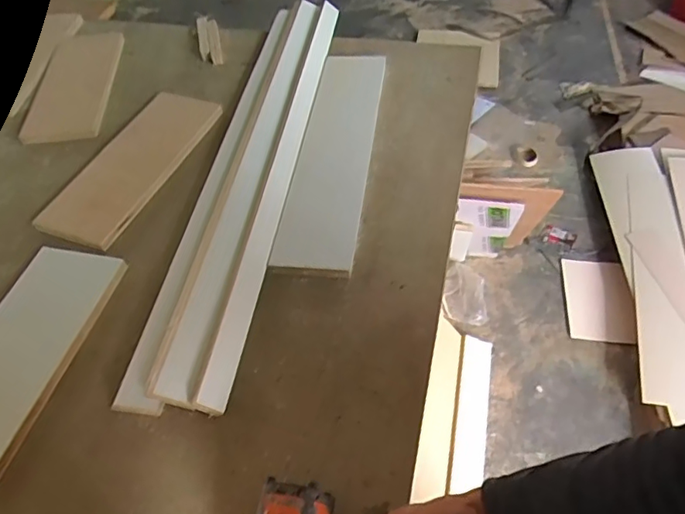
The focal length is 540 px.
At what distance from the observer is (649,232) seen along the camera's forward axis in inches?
62.77

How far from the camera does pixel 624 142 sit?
185.6 cm

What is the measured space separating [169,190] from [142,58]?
353 mm

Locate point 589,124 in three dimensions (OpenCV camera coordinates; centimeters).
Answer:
(90.9, -48.9, 198.6)

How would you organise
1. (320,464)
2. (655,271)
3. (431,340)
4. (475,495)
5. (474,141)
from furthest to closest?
(474,141) > (655,271) > (431,340) > (320,464) > (475,495)

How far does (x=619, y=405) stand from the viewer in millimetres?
1363

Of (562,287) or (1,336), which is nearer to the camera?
(1,336)

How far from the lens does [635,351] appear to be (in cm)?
146.1

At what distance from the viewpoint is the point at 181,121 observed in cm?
89.1

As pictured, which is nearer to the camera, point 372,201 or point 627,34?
point 372,201

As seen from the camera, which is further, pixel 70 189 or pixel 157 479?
pixel 70 189

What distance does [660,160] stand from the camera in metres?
1.74

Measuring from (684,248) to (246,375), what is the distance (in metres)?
1.43

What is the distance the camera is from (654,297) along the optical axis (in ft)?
4.90

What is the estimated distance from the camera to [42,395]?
60.5 cm

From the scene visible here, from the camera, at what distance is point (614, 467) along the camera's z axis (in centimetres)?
40.9

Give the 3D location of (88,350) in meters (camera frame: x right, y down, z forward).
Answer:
(-0.303, 0.111, 0.643)

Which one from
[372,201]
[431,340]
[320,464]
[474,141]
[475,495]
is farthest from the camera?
[474,141]

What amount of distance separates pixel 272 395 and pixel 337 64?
647 millimetres

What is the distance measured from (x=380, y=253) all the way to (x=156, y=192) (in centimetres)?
35.1

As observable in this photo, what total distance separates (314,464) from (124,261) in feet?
1.25

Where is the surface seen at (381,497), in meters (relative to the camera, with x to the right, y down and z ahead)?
(0.039, 0.236, 0.529)

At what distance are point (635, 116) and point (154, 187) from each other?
176.3cm
